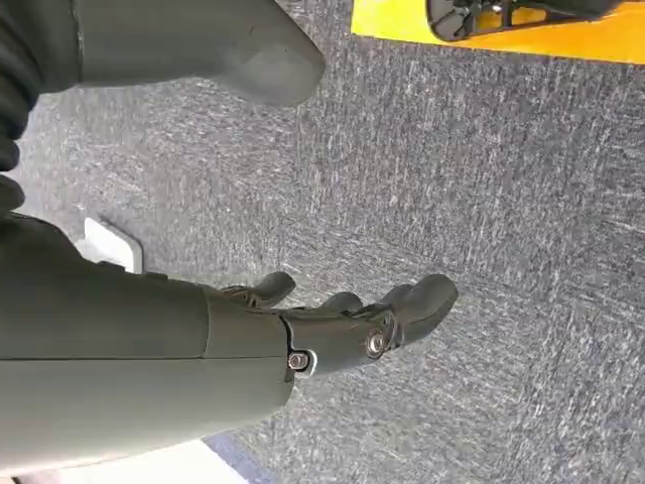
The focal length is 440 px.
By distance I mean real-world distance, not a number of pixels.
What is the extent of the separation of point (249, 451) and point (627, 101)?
124.3cm

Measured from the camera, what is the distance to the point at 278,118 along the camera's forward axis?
886 millimetres

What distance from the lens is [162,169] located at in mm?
1184

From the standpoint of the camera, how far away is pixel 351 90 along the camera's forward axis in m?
0.765

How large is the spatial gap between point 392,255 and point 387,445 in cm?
43.4

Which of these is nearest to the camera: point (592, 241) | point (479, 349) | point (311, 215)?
point (592, 241)

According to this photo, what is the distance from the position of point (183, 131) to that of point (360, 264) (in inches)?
22.69

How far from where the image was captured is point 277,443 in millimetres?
1180

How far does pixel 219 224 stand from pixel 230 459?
0.770m

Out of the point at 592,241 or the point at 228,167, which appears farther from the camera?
the point at 228,167

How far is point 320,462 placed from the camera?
1087 mm

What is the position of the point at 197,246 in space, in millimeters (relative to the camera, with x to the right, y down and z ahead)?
(-332, 12, 1167)

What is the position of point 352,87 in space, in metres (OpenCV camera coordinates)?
(0.052, -0.270, 0.761)

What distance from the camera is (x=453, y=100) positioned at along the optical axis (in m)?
0.659

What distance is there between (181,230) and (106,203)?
0.400 metres

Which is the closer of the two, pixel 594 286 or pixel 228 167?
pixel 594 286

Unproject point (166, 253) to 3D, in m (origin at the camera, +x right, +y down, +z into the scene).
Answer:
(-0.448, 0.034, 1.266)

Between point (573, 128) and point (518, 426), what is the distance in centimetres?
49.3

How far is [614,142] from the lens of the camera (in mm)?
544

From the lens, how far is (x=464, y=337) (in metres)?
0.749

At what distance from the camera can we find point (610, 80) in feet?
1.738

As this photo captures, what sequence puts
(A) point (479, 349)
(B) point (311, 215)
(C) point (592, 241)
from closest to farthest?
1. (C) point (592, 241)
2. (A) point (479, 349)
3. (B) point (311, 215)

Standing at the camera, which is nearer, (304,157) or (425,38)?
(425,38)
